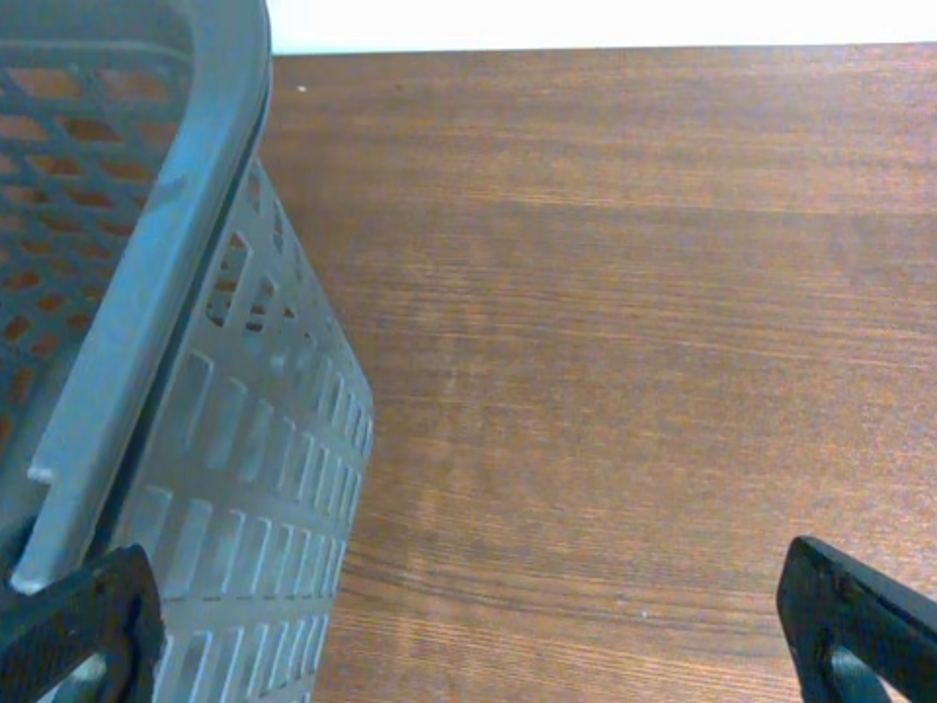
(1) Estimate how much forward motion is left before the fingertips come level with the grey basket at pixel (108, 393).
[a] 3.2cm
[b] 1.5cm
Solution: [a]
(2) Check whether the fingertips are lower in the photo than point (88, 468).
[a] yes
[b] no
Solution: [a]
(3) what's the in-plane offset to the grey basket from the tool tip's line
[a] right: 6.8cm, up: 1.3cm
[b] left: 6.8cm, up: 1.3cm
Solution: [b]
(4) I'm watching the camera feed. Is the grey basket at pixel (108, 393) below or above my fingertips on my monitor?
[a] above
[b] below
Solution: [a]
